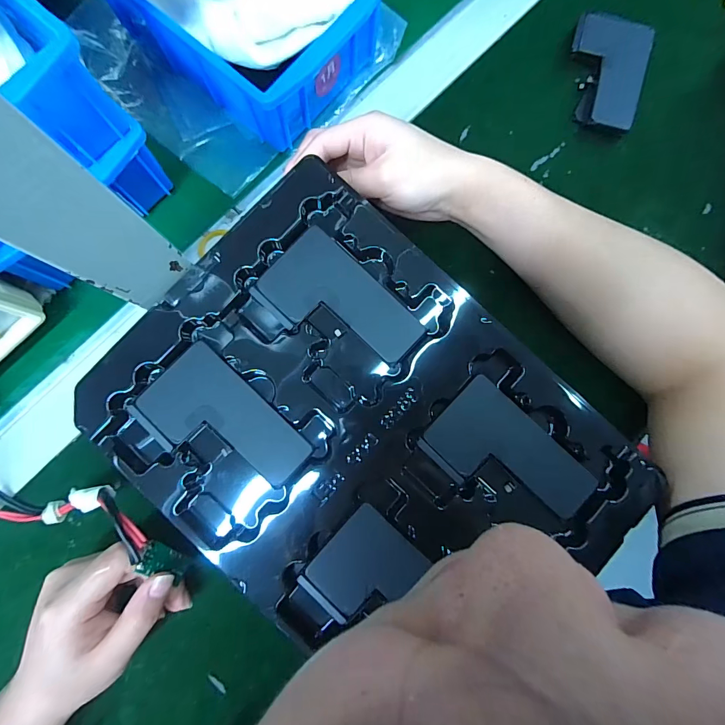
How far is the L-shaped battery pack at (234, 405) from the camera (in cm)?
22.4
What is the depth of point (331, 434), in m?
0.213
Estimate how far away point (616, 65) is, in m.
0.305
